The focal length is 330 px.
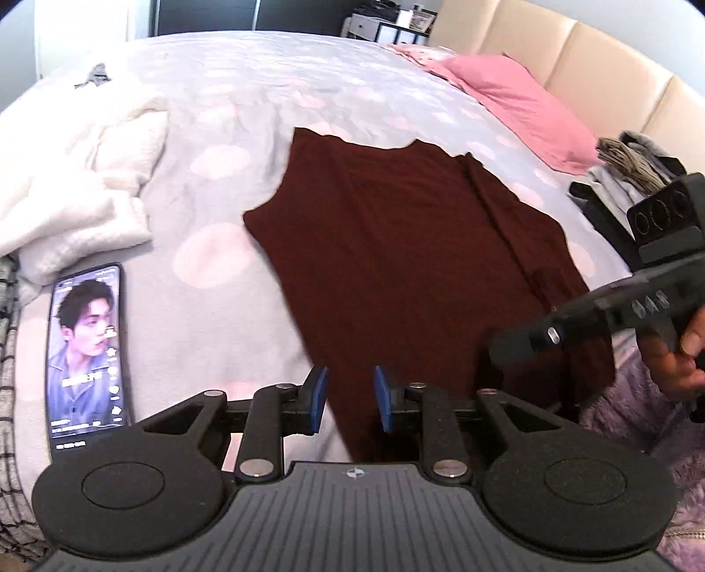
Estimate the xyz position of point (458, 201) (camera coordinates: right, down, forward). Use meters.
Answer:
(0.131, -0.117, 0.396)

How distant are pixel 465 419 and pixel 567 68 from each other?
1452 millimetres

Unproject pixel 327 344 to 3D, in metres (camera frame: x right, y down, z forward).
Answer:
(-0.019, 0.036, 0.224)

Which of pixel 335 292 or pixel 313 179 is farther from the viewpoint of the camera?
pixel 313 179

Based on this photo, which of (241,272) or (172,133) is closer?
(241,272)

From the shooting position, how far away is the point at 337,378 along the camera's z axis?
0.694ft

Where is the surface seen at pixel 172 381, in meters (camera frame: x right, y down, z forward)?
(-0.118, 0.057, 0.185)

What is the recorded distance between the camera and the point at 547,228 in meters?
0.40

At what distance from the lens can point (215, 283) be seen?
23.9 cm

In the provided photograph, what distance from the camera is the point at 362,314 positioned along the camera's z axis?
0.25m

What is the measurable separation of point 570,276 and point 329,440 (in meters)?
0.35

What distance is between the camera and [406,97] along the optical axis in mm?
701

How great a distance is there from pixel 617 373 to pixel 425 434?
1.238 feet

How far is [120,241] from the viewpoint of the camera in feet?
0.72

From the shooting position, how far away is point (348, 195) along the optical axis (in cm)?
32.2

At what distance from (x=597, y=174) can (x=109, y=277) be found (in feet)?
2.49

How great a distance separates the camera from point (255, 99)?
48.4 cm

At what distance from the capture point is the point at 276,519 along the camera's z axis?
0.05 metres

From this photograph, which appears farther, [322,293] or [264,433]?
[322,293]

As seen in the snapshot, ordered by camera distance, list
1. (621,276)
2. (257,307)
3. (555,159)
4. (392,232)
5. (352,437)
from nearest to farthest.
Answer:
1. (352,437)
2. (257,307)
3. (392,232)
4. (621,276)
5. (555,159)

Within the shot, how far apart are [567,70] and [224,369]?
146.8 cm

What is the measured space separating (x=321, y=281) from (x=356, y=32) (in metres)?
2.23

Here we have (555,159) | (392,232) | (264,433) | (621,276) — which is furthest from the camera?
(555,159)
